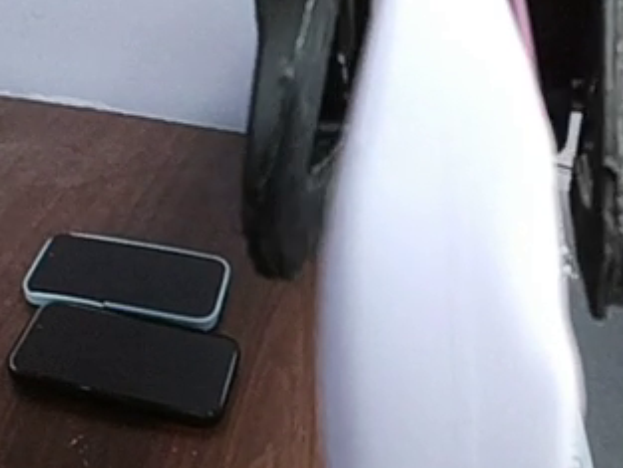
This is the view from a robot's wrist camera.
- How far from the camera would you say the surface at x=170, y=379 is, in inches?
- 16.5 inches
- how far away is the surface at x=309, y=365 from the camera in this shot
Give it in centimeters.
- 46.1 centimeters
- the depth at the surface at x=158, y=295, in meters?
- 0.481 meters
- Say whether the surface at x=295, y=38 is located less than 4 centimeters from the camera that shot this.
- no
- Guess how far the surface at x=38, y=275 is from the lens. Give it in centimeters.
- 48.1 centimeters
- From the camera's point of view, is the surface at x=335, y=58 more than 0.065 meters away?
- yes
